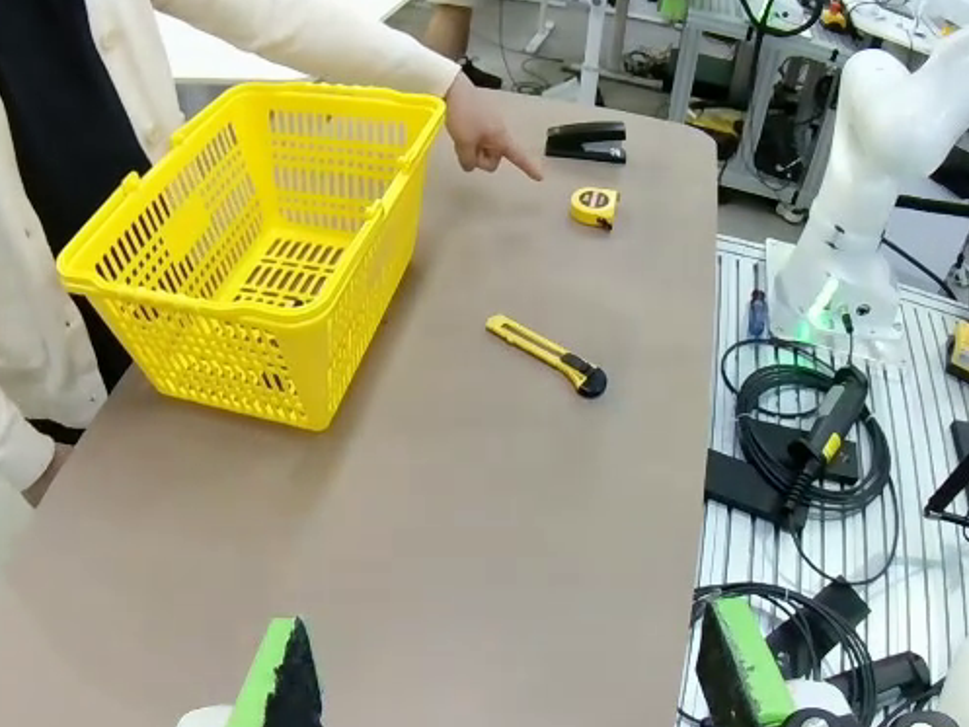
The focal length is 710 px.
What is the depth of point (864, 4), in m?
1.887
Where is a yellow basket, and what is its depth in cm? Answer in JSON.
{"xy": [254, 248], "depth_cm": 79.4}
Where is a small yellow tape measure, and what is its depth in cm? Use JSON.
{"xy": [593, 207], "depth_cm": 85.7}
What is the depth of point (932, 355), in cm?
95.6
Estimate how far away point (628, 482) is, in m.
0.628
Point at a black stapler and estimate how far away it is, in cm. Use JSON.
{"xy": [583, 141], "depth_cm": 95.7}
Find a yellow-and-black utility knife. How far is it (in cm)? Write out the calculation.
Location: (544, 351)
Opposite edges: (488, 322), (606, 391)
Span in the image = sqrt((606 - 488)^2 + (391 - 322)^2) = 137 px
True span: about 14.5 cm
Depth = focal length * true span / span in the image = 710 * 14.5 / 137 = 75.1 cm
